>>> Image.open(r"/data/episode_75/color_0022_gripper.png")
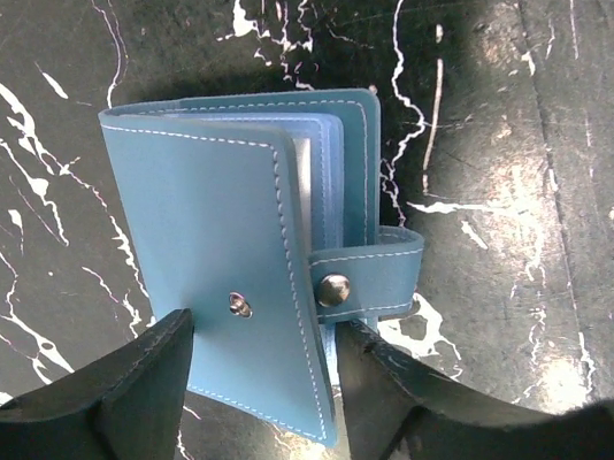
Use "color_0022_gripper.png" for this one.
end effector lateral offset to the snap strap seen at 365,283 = 2.8 centimeters to the right
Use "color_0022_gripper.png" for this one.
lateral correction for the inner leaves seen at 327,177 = right
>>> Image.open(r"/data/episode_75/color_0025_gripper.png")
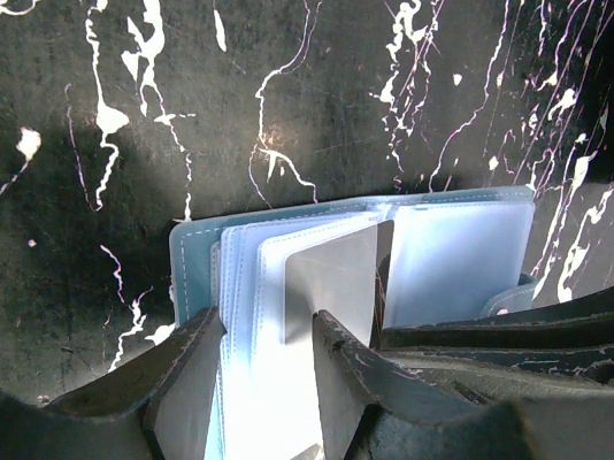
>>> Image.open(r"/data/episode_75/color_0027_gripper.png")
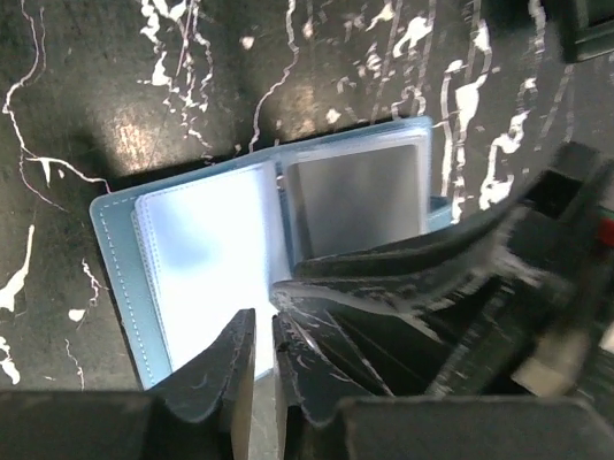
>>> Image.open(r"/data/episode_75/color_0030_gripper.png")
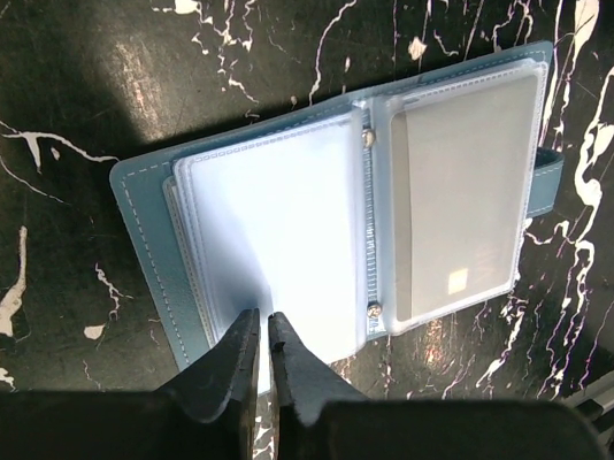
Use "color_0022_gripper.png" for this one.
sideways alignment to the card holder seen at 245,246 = 0.4 centimeters to the left
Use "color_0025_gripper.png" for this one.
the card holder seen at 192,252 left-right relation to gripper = left
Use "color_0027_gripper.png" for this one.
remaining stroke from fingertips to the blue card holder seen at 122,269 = 3.0 centimeters
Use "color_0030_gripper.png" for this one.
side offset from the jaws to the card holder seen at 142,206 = 3.3 centimeters to the left
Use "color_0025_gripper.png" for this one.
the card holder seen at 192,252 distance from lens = 14.0 centimeters
